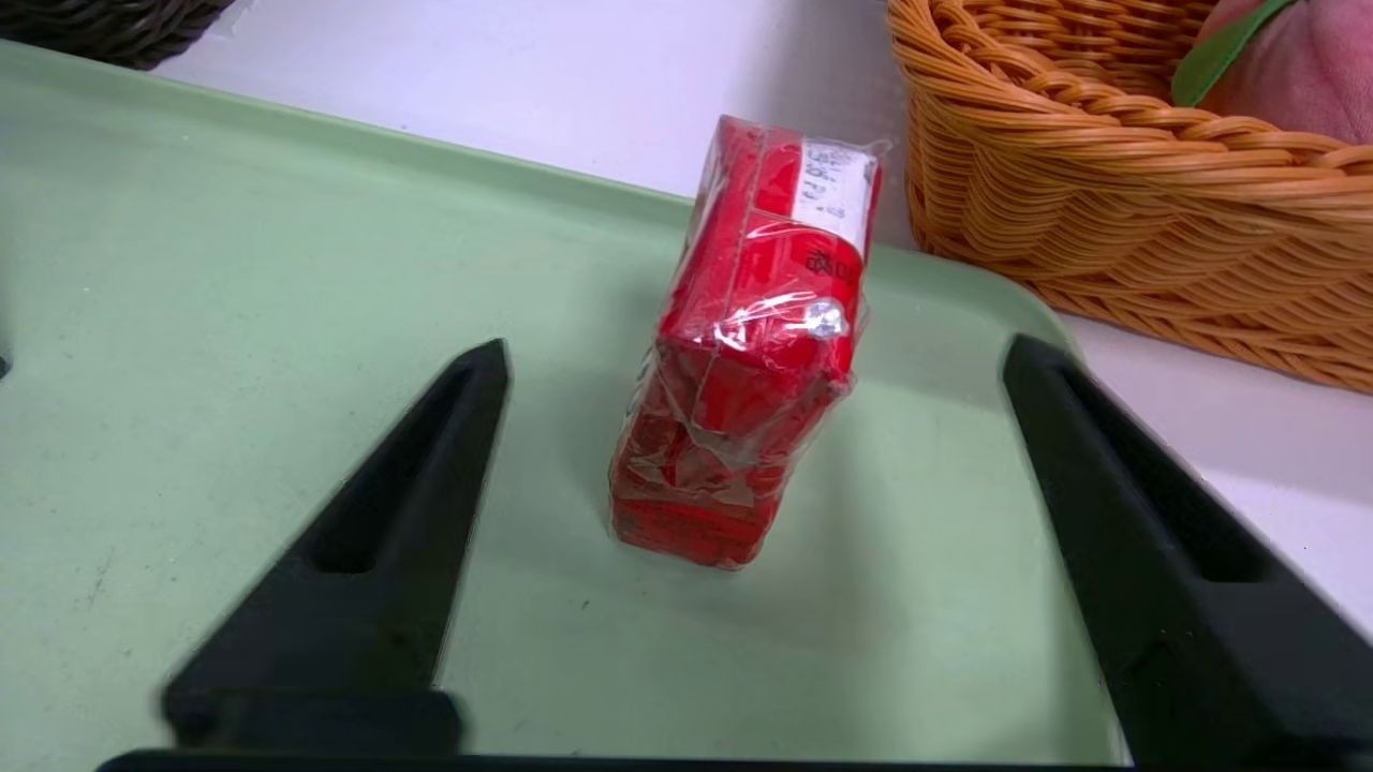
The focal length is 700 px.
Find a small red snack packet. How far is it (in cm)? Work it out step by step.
Pixel: (746, 376)
Edges: (659, 318), (852, 378)
Apparent span = √((852 - 659)² + (378 - 318)²) = 202 px
Actual span ≈ 2.7 cm
Depth = focal length · actual span / apparent span = 700 · 2.7 / 202 = 9.4 cm
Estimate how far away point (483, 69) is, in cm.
25.7
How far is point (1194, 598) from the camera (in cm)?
7.3
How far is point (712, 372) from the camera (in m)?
0.092
